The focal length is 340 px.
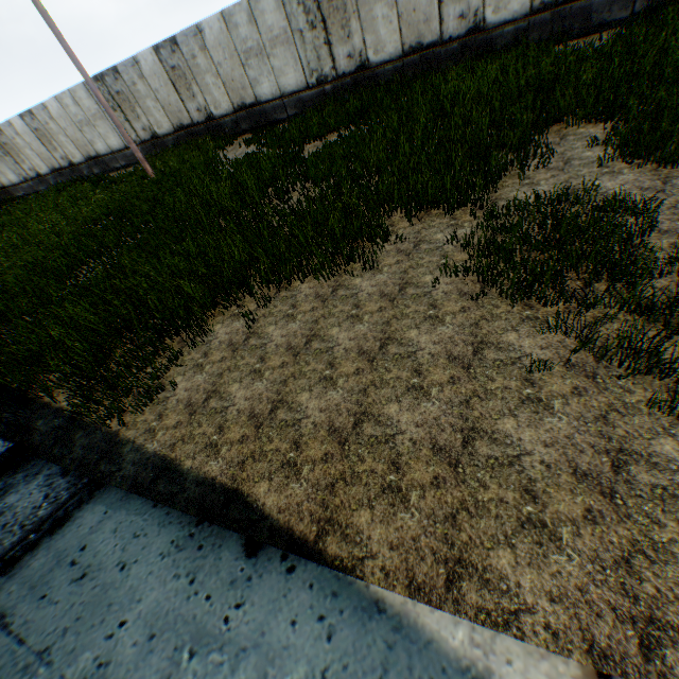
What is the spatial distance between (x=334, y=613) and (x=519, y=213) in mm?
5141

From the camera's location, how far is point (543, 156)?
5289 millimetres

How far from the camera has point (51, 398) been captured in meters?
4.98

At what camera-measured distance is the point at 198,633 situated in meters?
2.30

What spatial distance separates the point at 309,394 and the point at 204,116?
16.5 metres

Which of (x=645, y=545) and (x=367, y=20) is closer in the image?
(x=645, y=545)

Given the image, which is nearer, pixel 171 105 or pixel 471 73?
pixel 471 73

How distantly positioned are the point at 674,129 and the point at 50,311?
10.8 metres

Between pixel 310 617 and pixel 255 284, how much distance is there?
15.1ft

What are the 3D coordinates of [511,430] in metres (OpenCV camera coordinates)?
(1.42, 0.75, 2.80)

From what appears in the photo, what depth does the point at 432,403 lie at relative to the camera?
319cm

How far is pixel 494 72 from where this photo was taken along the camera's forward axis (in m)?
8.29

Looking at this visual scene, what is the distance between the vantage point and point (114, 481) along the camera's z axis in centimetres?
371

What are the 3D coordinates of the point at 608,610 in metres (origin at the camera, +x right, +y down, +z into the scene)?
(1.54, 1.55, 1.94)

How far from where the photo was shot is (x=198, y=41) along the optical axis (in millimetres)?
12953

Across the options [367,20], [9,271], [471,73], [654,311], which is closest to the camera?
[654,311]

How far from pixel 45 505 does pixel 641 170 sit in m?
8.42

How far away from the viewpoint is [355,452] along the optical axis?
308 cm

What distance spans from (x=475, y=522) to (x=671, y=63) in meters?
8.51

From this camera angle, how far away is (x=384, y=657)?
2014 mm

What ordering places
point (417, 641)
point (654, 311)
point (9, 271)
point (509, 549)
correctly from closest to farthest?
point (417, 641) → point (509, 549) → point (654, 311) → point (9, 271)

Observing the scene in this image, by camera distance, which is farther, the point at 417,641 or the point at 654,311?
the point at 654,311

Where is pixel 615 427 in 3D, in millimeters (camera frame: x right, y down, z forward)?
(2102, 666, 2582)
